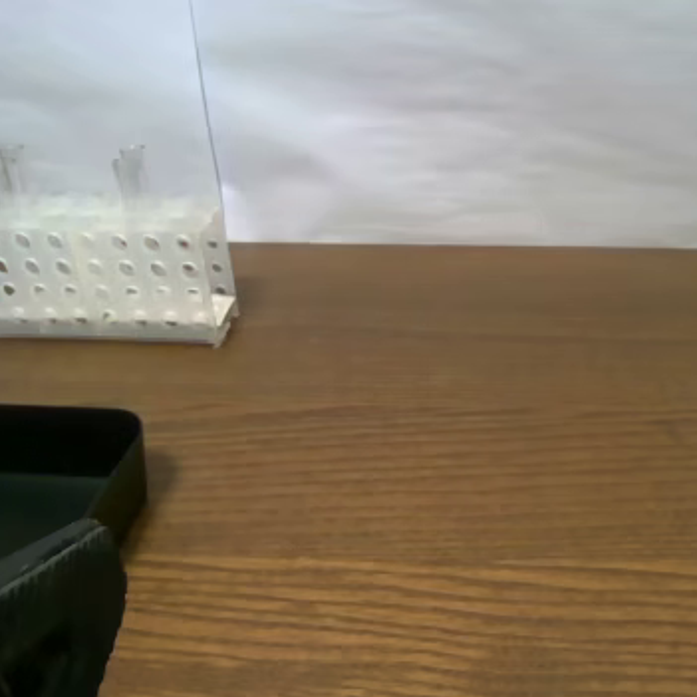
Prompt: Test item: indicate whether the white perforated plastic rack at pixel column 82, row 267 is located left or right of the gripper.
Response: left

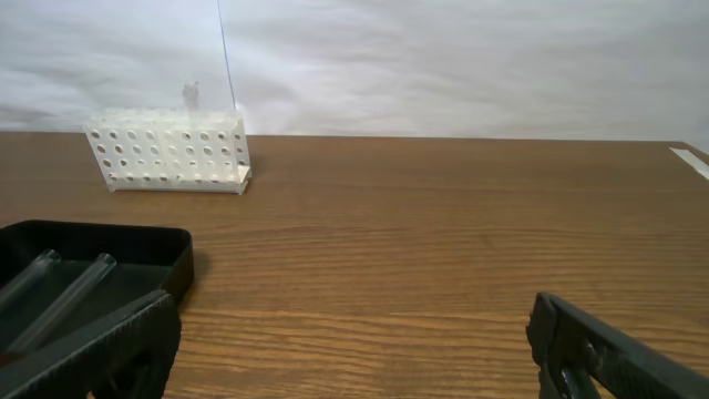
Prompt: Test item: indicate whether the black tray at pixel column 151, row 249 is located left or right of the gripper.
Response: left

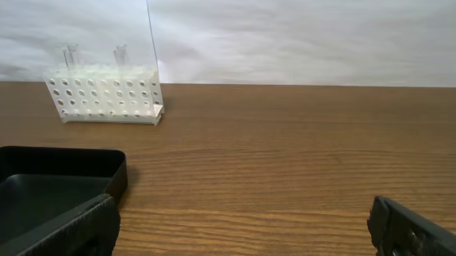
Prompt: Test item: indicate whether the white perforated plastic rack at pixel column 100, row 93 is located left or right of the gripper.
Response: left

